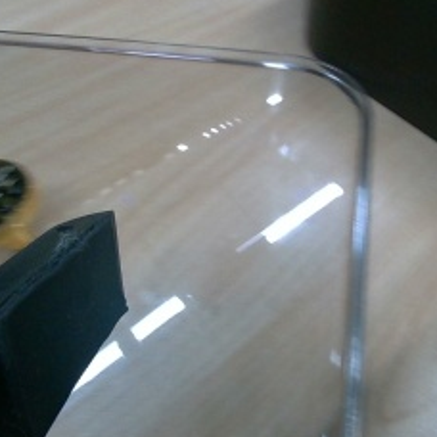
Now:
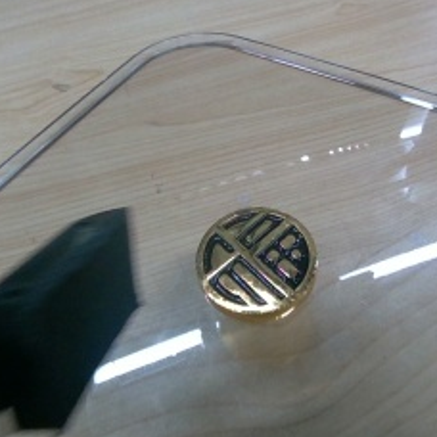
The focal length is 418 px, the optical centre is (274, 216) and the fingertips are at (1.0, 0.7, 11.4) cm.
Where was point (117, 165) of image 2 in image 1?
out of view
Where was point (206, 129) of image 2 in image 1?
out of view
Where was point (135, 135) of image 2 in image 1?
out of view
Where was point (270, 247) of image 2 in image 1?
out of view
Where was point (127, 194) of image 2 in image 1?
out of view
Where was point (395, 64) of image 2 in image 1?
[144, 26]
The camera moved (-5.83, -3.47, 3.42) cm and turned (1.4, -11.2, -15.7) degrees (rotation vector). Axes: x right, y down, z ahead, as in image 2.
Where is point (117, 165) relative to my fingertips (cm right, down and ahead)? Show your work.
In image 1: out of view, so can't triangulate
Depth ~ 17.8 cm
Right of the camera = (x - centre x) * depth / focal length = (117 - 274) * 17.8 / 418 = -6.7 cm
Down from the camera = (y - centre y) * depth / focal length = (165 - 216) * 17.8 / 418 = -2.2 cm
From the fingertips = (right, down, depth) - fingertips = (-6.7, -2.2, 17.8) - (1.0, 0.7, 11.4) = (-7.7, -2.9, 6.4) cm
Would the fingertips close on that exact spot? no
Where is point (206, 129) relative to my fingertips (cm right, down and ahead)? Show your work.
In image 1: out of view, so can't triangulate
Depth ~ 18.9 cm
Right of the camera = (x - centre x) * depth / focal length = (206 - 274) * 18.9 / 418 = -3.1 cm
Down from the camera = (y - centre y) * depth / focal length = (129 - 216) * 18.9 / 418 = -3.9 cm
From the fingertips = (right, down, depth) - fingertips = (-3.1, -3.9, 18.9) - (1.0, 0.7, 11.4) = (-4.1, -4.6, 7.5) cm
Would the fingertips close on that exact spot? no
